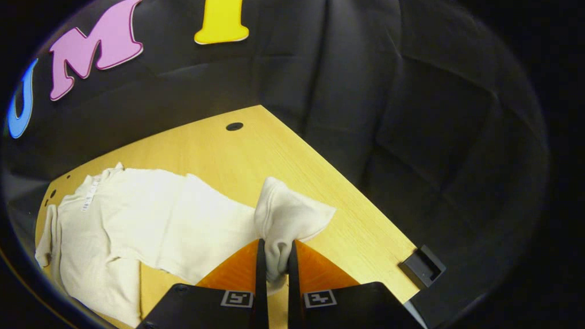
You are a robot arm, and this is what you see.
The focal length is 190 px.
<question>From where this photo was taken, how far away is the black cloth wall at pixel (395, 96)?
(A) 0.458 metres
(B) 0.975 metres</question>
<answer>(A) 0.458 metres</answer>
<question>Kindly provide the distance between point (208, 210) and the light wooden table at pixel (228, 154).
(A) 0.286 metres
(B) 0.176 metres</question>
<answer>(B) 0.176 metres</answer>
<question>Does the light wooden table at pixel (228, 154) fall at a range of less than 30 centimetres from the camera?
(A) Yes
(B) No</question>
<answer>(B) No</answer>
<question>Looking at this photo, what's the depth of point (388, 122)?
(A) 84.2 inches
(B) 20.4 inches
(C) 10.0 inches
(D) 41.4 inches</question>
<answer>(B) 20.4 inches</answer>
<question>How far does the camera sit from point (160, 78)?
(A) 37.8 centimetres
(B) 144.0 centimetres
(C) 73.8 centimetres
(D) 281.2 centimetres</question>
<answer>(A) 37.8 centimetres</answer>
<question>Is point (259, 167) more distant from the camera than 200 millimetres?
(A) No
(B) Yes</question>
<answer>(B) Yes</answer>
